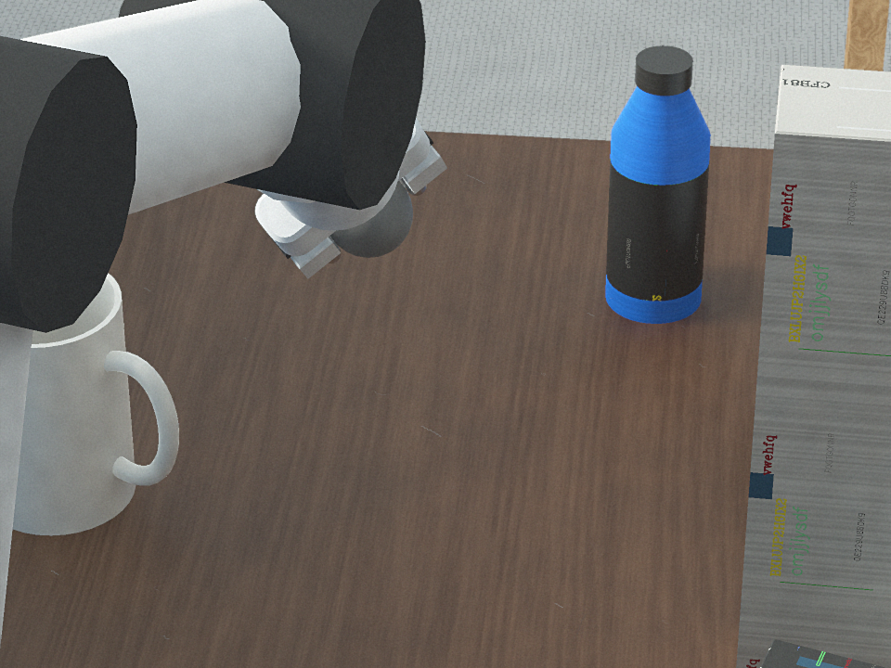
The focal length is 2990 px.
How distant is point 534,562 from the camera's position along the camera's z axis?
1.462 meters

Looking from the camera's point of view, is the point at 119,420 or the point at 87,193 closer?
the point at 87,193

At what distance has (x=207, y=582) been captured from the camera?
145.0 centimetres

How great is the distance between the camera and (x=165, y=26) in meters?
1.112

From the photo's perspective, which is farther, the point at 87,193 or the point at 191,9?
the point at 191,9

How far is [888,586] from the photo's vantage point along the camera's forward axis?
4.339 feet

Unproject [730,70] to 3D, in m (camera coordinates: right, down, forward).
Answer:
(0.315, -0.290, 3.300)

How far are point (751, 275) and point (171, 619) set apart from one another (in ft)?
1.378

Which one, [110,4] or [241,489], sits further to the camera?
[110,4]

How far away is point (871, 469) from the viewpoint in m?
1.287

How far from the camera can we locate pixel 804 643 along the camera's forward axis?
1.348 metres

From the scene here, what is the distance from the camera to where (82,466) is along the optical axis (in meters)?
1.460

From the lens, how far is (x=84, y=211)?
3.286 feet

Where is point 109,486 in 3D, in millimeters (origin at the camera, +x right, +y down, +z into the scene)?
(-166, 75, 1479)

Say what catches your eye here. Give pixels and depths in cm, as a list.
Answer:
- mug (86, 424): 144.9 cm

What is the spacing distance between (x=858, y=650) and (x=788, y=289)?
19.8 cm

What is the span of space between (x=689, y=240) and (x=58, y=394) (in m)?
0.368

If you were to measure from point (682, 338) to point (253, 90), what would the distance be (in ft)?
1.738
